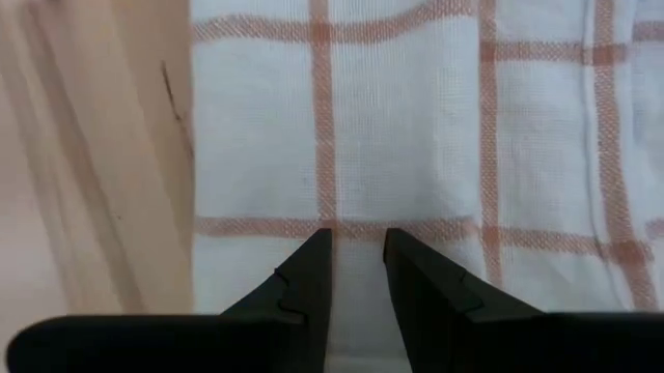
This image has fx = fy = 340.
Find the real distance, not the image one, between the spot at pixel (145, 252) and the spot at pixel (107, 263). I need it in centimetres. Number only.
1.8
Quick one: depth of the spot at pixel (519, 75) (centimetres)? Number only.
11.5
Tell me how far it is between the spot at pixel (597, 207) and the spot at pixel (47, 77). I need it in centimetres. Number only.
21.1
